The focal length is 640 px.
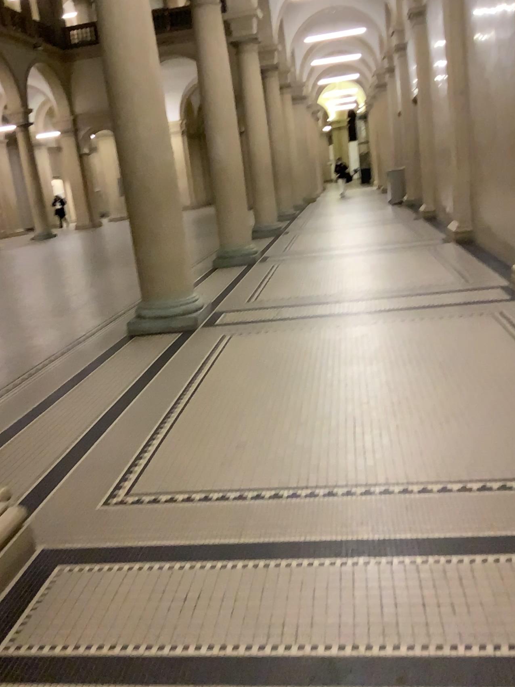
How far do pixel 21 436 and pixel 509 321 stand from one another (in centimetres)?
349

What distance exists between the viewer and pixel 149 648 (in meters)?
2.01

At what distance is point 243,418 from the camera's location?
3.85 metres

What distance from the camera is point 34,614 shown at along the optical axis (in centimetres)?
226

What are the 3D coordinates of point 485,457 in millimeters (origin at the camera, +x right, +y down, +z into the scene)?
(1065, 534, 3046)

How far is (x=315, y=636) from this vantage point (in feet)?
6.50

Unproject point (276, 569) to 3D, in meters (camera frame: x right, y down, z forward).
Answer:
(0.07, 0.81, 2.35)

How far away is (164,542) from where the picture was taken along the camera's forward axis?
2602 mm

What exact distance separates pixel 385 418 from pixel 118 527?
159cm

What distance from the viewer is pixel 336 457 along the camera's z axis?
319 centimetres

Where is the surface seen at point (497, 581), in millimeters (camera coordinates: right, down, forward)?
(783, 778, 2143)

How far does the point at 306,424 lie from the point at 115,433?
1.15 metres

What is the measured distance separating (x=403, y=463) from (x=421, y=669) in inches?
51.1

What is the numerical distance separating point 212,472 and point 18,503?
0.92 m

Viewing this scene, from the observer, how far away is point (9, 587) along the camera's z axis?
2413 mm

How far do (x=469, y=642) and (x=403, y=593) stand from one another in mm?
277

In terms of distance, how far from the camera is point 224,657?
1.91m

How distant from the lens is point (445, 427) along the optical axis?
11.2 feet
